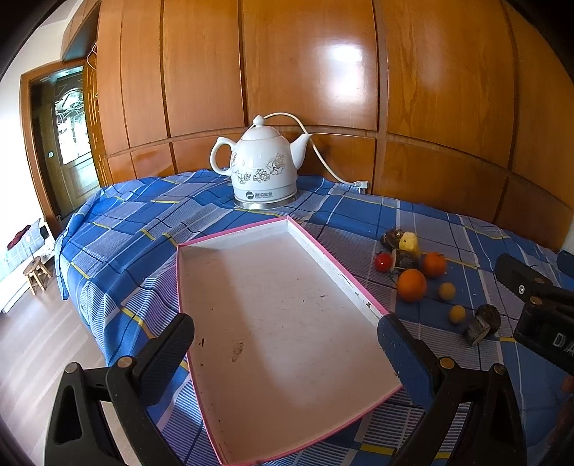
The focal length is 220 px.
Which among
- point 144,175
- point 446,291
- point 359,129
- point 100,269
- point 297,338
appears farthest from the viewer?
point 144,175

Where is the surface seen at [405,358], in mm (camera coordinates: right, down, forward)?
(48, 44, 71)

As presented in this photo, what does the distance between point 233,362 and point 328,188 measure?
477 mm

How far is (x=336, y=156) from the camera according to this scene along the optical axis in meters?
0.533

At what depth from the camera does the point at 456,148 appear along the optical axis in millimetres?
373

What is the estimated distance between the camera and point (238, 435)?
12.9 centimetres

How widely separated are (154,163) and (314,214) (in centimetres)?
84.2

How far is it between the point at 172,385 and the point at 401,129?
633mm

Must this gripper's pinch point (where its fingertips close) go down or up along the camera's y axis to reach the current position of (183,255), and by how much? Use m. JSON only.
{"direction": "up", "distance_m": 0.026}

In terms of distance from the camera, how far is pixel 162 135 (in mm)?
715

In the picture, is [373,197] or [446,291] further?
[373,197]

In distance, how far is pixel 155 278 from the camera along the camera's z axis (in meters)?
0.272

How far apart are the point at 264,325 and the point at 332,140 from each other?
0.486 m

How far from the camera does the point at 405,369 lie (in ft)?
0.228

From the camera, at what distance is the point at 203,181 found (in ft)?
2.167

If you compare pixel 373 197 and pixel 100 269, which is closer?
pixel 100 269

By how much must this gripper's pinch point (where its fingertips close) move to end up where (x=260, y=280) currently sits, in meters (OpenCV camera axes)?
(-0.031, 0.004, 0.151)

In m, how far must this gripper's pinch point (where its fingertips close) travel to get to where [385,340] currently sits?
0.062

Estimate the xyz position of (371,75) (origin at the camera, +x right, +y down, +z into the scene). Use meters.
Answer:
(0.204, -0.413, 0.368)

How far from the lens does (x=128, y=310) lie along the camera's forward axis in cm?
23.8

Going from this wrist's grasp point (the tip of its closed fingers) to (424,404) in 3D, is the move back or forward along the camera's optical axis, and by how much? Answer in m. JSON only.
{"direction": "back", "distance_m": 0.079}

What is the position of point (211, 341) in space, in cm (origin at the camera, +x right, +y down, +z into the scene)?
(-7.7, 9.6, 20.7)

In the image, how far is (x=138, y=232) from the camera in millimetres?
388

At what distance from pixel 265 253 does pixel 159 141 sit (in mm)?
798

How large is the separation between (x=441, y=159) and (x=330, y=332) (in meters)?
0.499

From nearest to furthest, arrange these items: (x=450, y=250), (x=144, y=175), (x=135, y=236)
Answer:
(x=450, y=250) → (x=135, y=236) → (x=144, y=175)

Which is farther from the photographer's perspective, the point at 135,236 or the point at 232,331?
the point at 135,236
